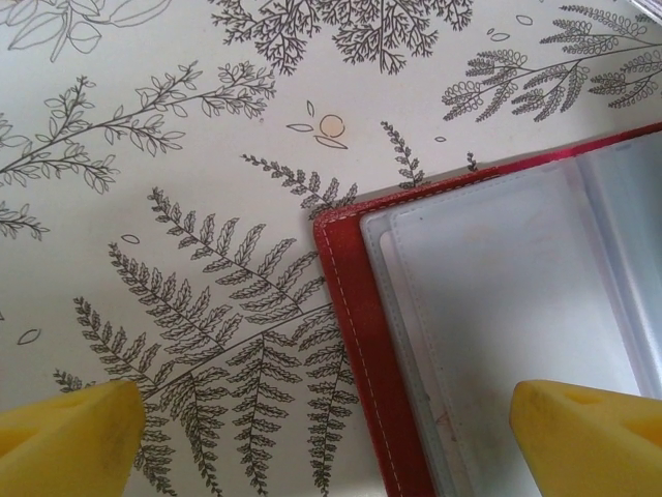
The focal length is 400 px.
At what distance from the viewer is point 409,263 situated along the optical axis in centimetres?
11.4

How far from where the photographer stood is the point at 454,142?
124 mm

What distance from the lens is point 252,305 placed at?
11.7cm

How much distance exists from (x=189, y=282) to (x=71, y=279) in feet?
0.110

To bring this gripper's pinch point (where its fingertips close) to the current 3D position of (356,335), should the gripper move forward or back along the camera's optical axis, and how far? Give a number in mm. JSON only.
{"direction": "forward", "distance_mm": 21}

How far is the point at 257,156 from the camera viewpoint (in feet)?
0.395

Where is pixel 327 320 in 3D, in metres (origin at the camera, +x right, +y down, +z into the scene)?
(-0.002, 0.021, 0.118)

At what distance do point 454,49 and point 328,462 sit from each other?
13.1 centimetres

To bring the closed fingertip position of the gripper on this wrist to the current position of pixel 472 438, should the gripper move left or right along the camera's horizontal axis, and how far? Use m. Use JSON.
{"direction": "right", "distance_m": 0.037}

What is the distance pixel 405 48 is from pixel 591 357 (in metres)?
0.108

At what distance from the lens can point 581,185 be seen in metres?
0.120

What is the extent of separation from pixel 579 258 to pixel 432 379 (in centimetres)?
5.6

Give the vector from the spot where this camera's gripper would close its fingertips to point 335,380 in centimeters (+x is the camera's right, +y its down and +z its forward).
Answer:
(-0.1, 0.4, 2.4)

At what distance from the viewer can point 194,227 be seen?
0.118 meters

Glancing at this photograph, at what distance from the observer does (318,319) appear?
0.118m

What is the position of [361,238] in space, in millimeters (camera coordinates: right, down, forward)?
(8, -3, 116)

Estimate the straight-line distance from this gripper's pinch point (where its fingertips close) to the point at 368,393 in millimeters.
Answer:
24

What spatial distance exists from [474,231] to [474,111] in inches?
1.54

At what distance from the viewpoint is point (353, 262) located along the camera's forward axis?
11.5 centimetres

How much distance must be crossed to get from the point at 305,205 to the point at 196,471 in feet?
0.270

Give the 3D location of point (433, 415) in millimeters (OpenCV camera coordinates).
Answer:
(28, 46, 112)

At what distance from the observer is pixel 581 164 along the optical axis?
122 mm
